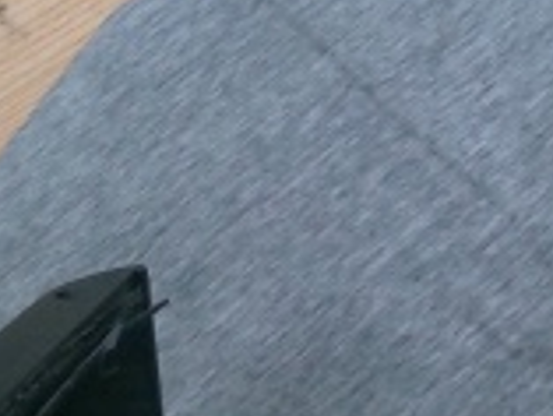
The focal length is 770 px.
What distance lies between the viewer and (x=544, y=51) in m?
0.135

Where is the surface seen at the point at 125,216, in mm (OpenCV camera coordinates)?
(-26, 2, 143)

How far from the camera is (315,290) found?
129 mm

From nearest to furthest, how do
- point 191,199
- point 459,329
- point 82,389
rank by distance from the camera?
point 82,389
point 459,329
point 191,199

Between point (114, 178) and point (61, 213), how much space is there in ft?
0.037

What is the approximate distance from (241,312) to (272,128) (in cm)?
3.4

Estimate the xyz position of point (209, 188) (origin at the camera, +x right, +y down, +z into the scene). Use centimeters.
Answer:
(-1.1, -0.3, 14.1)

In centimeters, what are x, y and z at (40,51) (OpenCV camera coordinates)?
(-4.7, -3.2, 16.8)

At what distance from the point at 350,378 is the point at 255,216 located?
0.034 m

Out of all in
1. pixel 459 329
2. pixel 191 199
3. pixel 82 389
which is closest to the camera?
pixel 82 389

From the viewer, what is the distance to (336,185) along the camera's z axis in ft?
0.445

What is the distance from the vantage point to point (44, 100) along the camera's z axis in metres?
0.156

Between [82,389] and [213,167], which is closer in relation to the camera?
[82,389]

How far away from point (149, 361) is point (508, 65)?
83 millimetres

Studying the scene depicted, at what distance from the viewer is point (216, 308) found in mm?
132

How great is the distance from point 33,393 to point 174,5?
101mm

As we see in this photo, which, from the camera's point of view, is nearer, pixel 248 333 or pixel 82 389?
pixel 82 389

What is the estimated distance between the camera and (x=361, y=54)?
14.3cm

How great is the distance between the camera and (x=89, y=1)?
17.0 centimetres

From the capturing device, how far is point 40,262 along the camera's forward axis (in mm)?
143

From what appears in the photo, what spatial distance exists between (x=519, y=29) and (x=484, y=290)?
0.050 meters

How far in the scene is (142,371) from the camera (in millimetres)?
93

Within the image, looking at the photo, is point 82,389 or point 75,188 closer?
point 82,389
